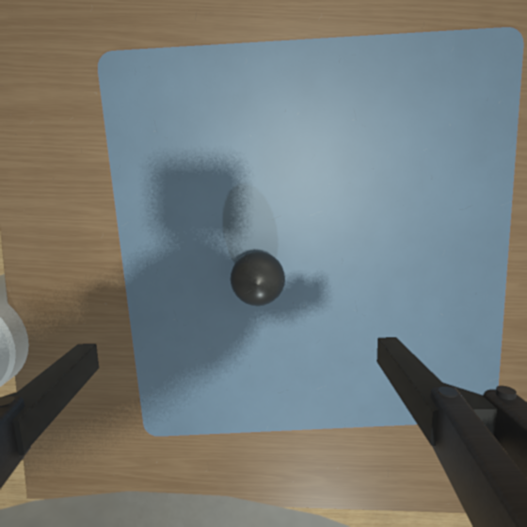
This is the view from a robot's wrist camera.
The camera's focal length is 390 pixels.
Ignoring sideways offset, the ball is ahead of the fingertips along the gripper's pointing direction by 0.140 meters.
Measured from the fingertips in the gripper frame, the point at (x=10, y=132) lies 0.186 meters left, 0.101 meters up and 0.185 meters forward.
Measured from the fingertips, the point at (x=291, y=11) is 0.262 meters away.
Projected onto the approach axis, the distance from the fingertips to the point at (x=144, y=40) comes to 0.184 meters.
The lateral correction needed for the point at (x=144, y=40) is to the left.
